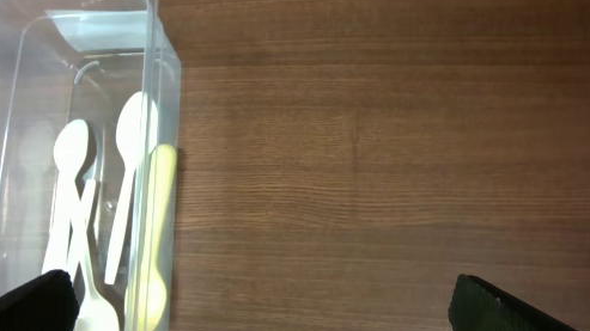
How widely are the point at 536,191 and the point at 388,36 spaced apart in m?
0.18

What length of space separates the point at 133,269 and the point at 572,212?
359 millimetres

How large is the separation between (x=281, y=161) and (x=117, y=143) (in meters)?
0.15

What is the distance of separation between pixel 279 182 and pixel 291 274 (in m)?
0.08

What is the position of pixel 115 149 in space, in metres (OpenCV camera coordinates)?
(-0.166, -0.014, 0.346)

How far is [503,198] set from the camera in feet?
1.11

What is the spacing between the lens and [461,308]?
0.10m

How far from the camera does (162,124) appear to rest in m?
0.33

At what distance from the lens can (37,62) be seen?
0.32m

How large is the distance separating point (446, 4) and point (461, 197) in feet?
0.60

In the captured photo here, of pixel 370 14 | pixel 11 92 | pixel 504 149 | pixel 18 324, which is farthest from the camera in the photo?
pixel 370 14

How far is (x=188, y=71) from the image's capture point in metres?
0.36

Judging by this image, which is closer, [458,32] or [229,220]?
[229,220]

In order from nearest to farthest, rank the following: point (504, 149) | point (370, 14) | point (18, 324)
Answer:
point (18, 324)
point (504, 149)
point (370, 14)

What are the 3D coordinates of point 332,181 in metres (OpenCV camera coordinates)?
(0.031, 0.013, 0.341)

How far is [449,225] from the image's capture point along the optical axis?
0.34 m

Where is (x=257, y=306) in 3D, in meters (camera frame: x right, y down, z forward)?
(-0.031, 0.116, 0.324)

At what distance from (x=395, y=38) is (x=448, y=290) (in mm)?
224

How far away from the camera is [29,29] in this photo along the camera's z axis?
0.981ft

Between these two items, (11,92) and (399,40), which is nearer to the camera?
(11,92)

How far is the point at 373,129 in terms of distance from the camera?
349mm

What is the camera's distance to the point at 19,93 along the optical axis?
0.30 m
